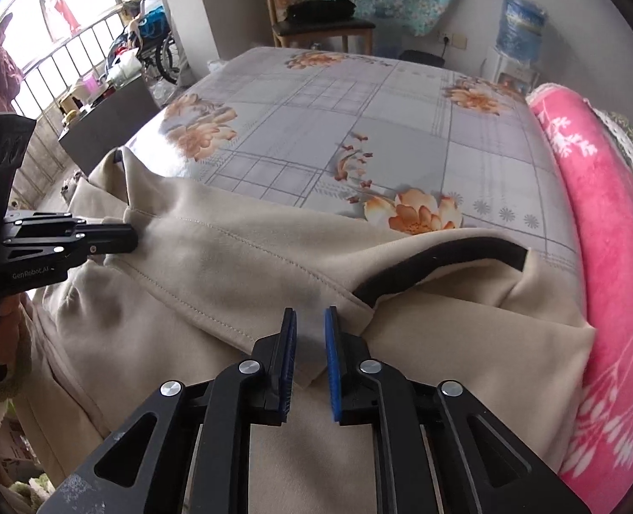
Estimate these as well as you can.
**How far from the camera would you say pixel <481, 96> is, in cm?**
Roughly 26.7 centimetres

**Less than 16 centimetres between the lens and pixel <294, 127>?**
Nope

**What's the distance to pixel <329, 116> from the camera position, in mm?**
Roughly 256 millimetres

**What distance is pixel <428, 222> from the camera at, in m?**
Roughly 0.179 metres

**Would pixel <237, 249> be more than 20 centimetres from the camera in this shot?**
Nope

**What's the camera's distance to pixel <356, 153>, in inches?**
Roughly 8.7 inches

